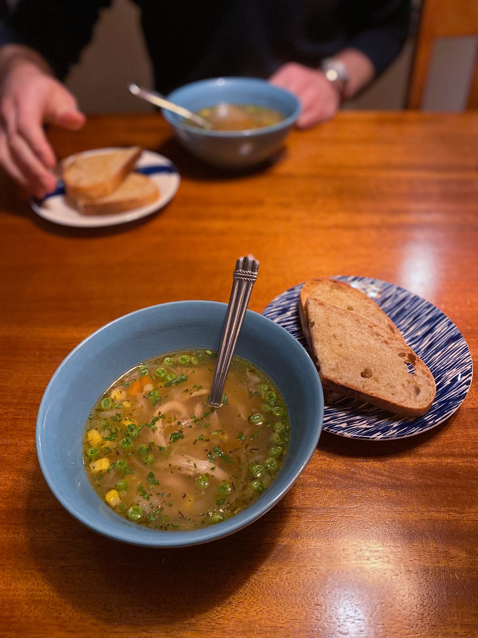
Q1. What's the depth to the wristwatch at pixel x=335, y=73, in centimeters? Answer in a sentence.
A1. Along the camera's viewing axis, the wristwatch at pixel x=335, y=73 is 78.7 cm out.

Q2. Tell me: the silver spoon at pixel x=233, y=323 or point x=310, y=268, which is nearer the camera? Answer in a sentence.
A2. Comparing the silver spoon at pixel x=233, y=323 with point x=310, y=268, the nearer to the camera is the silver spoon at pixel x=233, y=323.

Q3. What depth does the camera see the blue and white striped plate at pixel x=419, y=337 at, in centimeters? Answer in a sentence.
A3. The depth of the blue and white striped plate at pixel x=419, y=337 is 43.6 cm.

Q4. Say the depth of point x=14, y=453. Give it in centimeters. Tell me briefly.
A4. Point x=14, y=453 has a depth from the camera of 39.7 cm.

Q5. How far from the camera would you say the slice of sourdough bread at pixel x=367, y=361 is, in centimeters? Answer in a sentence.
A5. The camera sees the slice of sourdough bread at pixel x=367, y=361 at a depth of 41.1 cm.

